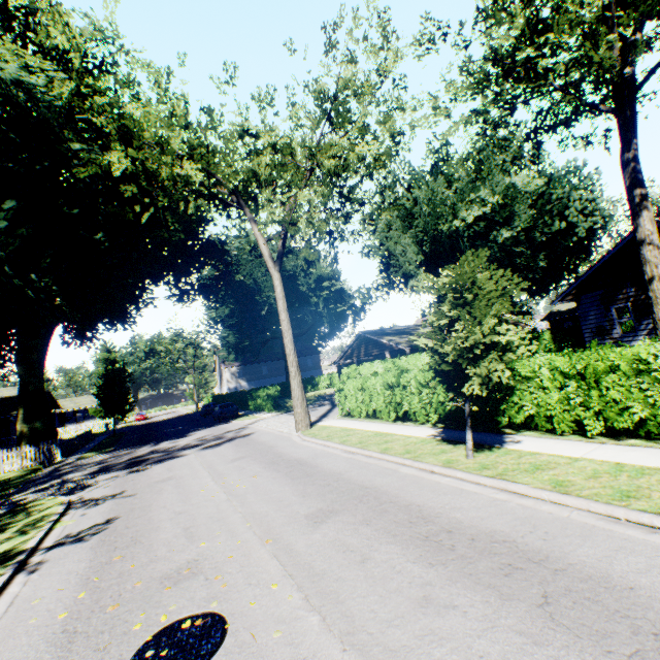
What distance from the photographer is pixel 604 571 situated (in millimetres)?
3975

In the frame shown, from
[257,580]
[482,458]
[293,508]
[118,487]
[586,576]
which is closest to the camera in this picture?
[586,576]

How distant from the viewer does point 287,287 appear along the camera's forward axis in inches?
1943

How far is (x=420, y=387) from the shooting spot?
13797 millimetres

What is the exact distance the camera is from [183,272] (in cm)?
3744

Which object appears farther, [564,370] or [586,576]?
[564,370]

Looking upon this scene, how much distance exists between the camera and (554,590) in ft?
12.6

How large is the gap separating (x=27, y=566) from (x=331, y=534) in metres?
6.80

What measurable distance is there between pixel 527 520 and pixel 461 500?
4.26 ft

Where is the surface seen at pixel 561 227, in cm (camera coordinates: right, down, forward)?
(2123, -941, 3027)

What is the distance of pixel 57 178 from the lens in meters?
22.5

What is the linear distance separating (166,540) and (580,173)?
3734cm

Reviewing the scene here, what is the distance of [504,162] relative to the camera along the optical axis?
57.2 feet

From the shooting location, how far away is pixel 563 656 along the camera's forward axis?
304 centimetres

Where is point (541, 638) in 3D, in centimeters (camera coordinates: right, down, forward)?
(209, 304, 325)

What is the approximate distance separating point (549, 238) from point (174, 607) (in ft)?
130

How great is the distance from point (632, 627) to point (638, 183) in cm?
1419

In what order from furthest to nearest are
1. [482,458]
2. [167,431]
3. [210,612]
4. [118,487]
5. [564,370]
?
[167,431]
[118,487]
[564,370]
[482,458]
[210,612]

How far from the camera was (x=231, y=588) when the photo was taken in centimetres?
499

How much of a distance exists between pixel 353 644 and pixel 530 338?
24.6 metres

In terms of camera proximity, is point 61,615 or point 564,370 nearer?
point 61,615

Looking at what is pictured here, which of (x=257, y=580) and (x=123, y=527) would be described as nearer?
(x=257, y=580)

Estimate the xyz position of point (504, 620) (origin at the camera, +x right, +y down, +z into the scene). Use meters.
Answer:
(1.87, 3.11, 3.54)
